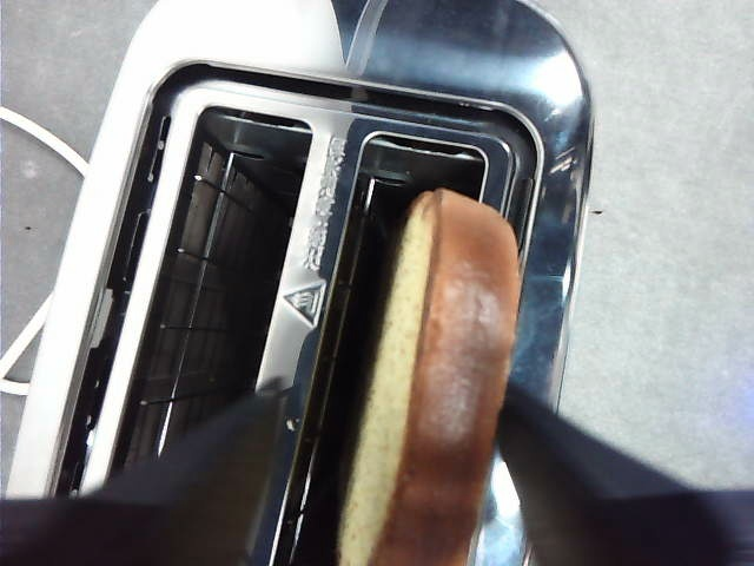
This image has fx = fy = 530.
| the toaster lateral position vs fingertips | 3.8 centimetres to the left |
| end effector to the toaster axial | 7.7 centimetres |
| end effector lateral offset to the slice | 0.8 centimetres to the right |
